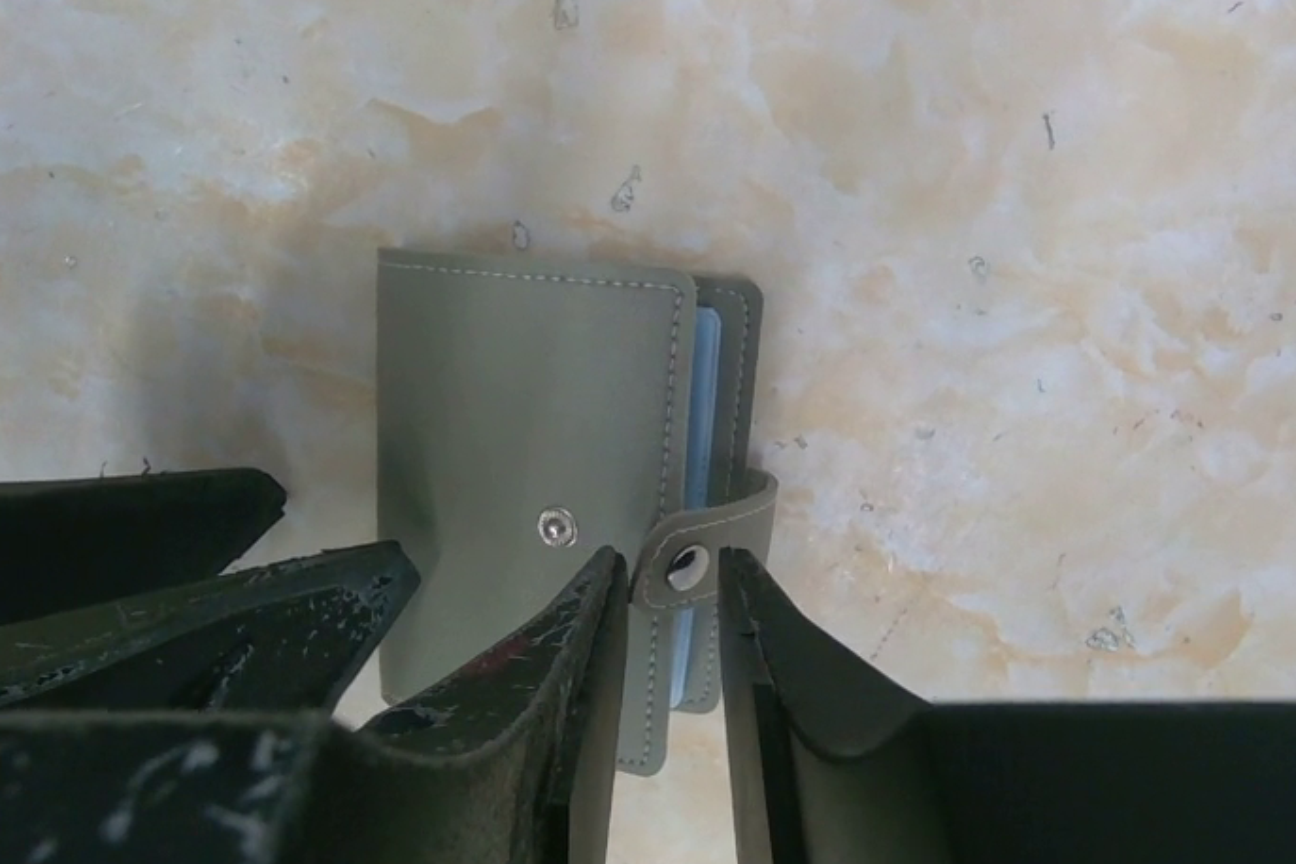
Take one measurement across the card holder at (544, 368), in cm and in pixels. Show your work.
Physical size ≈ 8.4 cm
Edges: (380, 512), (772, 512)
Size in pixels = 772 - 380 = 392 px
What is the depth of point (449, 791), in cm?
4.5
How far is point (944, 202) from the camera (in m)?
0.176
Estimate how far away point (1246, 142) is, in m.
0.172
